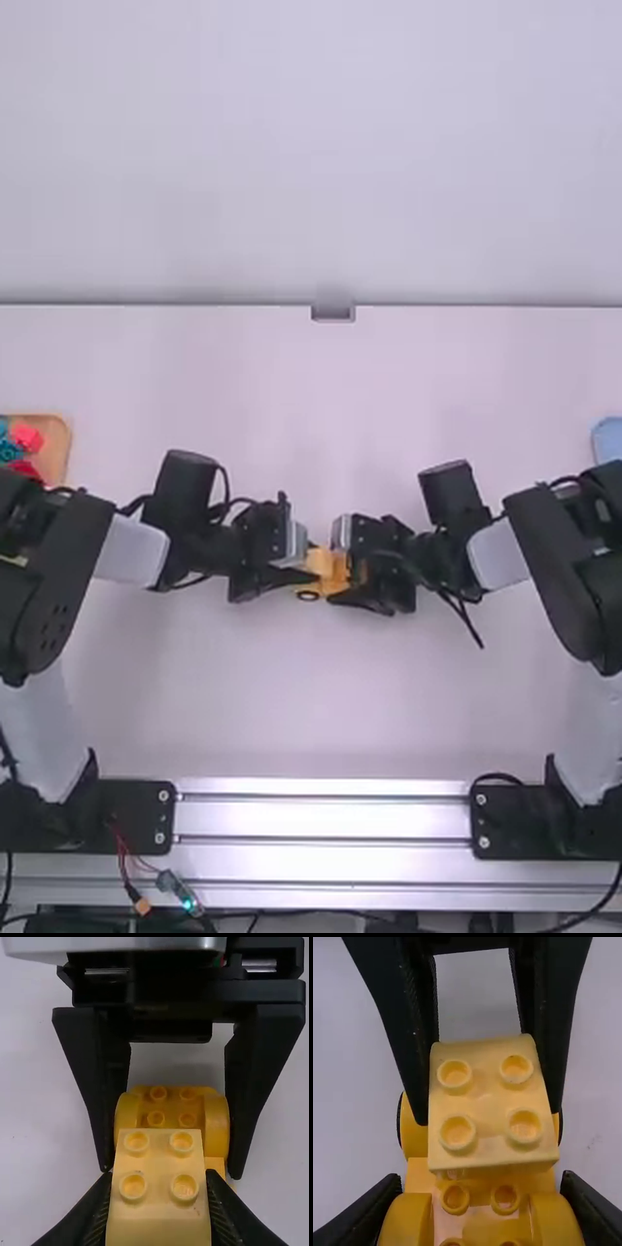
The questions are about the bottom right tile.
How far off is the pale block at (492, 1107) from whoever took this picture?
a: 1 in
b: 3 in
b
